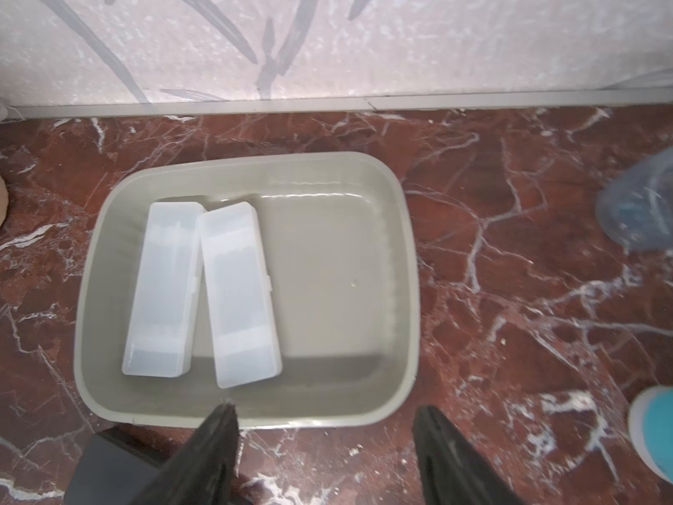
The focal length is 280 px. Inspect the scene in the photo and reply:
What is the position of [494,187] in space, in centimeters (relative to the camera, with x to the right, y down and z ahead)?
(19.5, -7.5, 35.9)

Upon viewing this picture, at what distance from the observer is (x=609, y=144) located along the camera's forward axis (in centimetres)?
36.0

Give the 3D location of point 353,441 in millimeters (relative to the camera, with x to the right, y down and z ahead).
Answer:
(18, 190, 305)

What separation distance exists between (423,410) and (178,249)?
1.108ft

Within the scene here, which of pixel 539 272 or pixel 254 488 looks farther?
pixel 539 272

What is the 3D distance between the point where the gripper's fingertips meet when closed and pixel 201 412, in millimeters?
245

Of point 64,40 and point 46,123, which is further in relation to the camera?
point 46,123

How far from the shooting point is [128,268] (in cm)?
34.0

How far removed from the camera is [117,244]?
33.1cm

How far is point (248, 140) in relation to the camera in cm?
39.9

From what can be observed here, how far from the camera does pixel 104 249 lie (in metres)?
0.318

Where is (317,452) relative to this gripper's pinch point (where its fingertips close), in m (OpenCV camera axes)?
(-0.018, 0.151, 0.210)

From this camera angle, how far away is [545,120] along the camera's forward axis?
0.373 meters

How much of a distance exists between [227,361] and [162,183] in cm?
21.4

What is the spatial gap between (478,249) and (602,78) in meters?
0.281

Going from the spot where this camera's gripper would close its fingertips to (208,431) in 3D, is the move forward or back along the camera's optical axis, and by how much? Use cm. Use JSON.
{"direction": "back", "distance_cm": 1.7}

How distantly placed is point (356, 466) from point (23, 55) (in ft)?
2.170

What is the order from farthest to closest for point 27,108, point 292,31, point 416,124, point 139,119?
point 27,108
point 139,119
point 416,124
point 292,31

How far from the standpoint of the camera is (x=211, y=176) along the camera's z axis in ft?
1.097

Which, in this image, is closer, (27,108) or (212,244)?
(212,244)

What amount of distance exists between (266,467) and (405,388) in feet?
0.588

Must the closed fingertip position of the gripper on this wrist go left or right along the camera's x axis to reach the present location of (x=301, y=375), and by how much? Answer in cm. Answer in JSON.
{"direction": "left", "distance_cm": 3.8}

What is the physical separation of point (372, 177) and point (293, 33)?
194 millimetres

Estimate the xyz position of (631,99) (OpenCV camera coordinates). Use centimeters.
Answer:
(37.4, -18.1, 37.5)

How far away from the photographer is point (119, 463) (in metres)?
0.291

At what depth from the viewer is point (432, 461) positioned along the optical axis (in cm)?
8.2

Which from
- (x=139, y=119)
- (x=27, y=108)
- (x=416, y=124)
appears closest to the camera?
(x=416, y=124)
